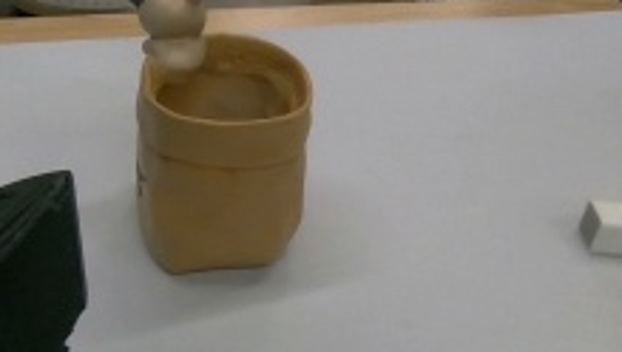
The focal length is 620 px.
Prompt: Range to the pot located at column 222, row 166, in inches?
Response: 8.8 in

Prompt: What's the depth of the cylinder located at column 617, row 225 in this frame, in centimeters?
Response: 29.2 cm

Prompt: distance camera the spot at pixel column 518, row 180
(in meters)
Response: 0.347 m

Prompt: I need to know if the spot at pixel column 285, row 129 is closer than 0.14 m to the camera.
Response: no

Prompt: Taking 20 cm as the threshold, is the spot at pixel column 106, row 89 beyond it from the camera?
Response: yes

